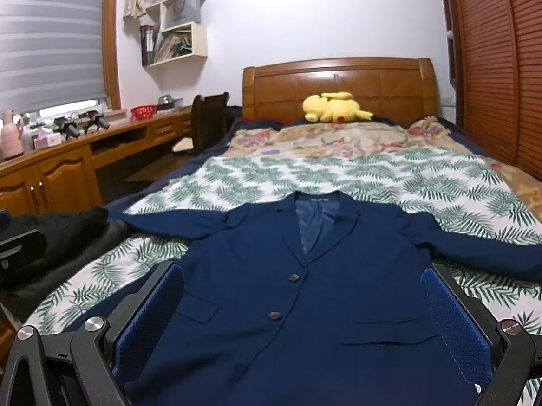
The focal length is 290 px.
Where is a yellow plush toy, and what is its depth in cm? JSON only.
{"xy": [339, 107], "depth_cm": 182.4}
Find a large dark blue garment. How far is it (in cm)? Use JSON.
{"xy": [316, 361], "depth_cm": 28.0}
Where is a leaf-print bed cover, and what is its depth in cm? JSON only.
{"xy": [443, 170], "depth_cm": 84.7}
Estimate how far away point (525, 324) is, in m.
0.265
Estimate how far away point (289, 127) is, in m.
1.803
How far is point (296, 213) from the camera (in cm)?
71.1
